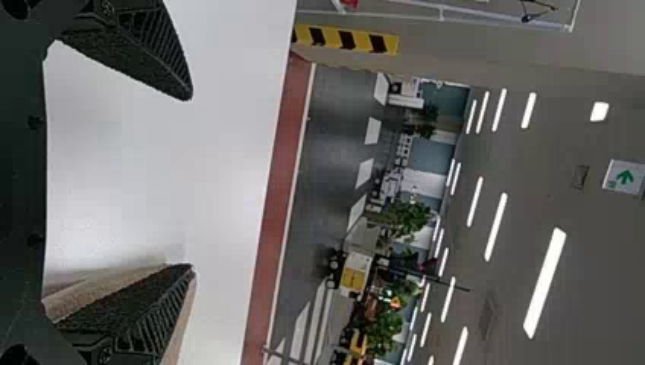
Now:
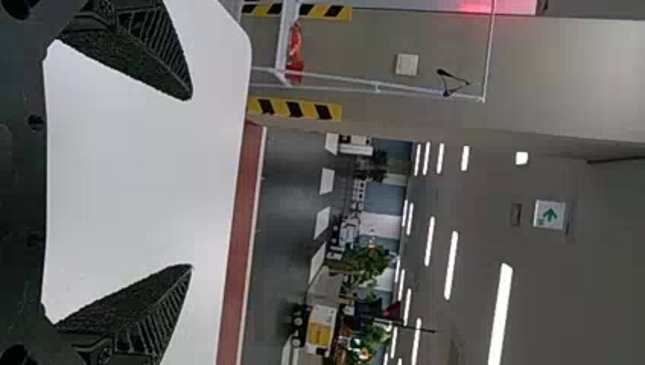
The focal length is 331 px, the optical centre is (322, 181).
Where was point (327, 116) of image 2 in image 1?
[382, 48]
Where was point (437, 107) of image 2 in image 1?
[510, 38]
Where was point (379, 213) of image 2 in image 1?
[423, 171]
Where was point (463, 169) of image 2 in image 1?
[523, 126]
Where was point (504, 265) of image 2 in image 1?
[556, 230]
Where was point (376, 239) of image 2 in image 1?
[418, 196]
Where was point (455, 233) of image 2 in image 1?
[504, 195]
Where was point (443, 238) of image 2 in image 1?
[490, 199]
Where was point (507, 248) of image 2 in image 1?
[565, 211]
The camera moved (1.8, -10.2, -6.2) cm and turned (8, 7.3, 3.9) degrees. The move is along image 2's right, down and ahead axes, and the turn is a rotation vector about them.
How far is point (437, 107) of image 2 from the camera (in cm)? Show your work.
Same point in image 1: (510, 38)
Lens distortion: small
Corrected for the turn = (510, 38) rotated by (-8, -7.3, -3.9) degrees = (443, 87)
Disparity in y = 87 - 107 = -20 px
Pixels from centre = 87 - 181 = -94 px
Depth = (focal length * move down - pixels from centre * move ahead) / disparity = (331 * (-10.2) - (-94) * (-6.2)) / (-20) = (-3376.2 - 582.8) / (-20) = -3959 / (-20) = 197.9 cm
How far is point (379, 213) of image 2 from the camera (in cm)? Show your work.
Same point in image 1: (423, 171)
Lens distortion: small
Corrected for the turn = (423, 171) rotated by (-8, -7.3, -3.9) degrees = (379, 212)
Disparity in y = 212 - 213 = -1 px, too small to triangulate
Depth ≈ 1355.2 cm
